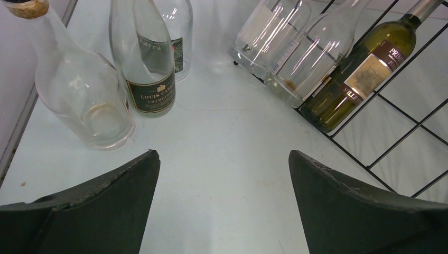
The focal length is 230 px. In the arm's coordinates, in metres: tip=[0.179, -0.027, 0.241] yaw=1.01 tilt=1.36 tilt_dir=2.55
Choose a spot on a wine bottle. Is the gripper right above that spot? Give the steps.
Wine bottle: at (383, 50)
Where the gripper would land: (201, 206)
Error right in the image ≈ 0.266 m
Error up in the image ≈ 0.216 m
Image right, in the arm's axes = (cos(yaw), sin(yaw)) = (cos(1.01), sin(1.01)) = (0.532, 0.847)
Image up, in the arm's axes = (-sin(yaw), cos(yaw)) = (-0.847, 0.532)
Move = error right × image right + error up × image up = 0.266 × (0.532, 0.847) + 0.216 × (-0.847, 0.532) = (-0.041, 0.340) m
Goal = tip + move = (0.179, -0.027) + (-0.041, 0.340) = (0.138, 0.313) m
Distance to move = √((-0.041)² + 0.340²) = 0.342 m
Lined up (within 0.02 m)? 0.342 ≥ 0.02, so no
